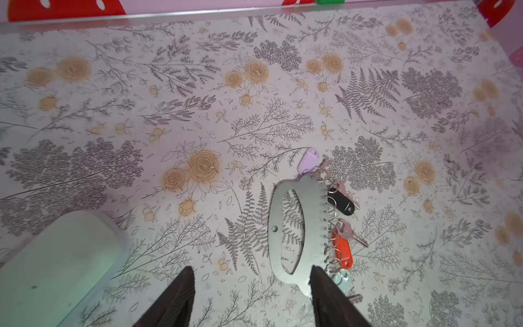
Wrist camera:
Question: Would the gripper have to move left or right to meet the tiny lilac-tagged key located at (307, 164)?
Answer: Right.

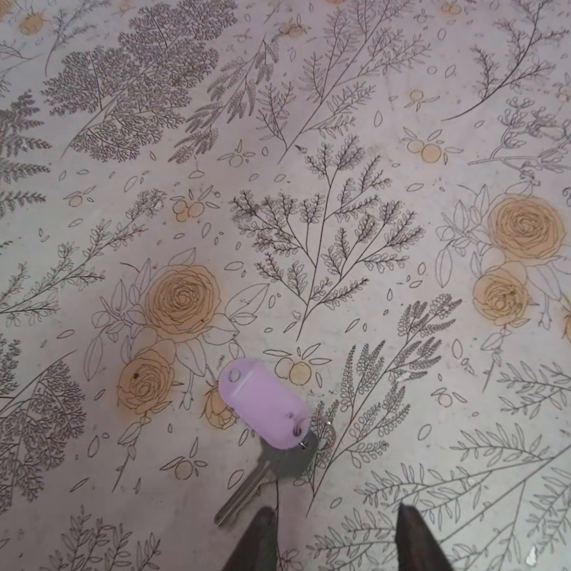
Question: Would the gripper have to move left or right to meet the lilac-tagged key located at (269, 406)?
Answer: Left.

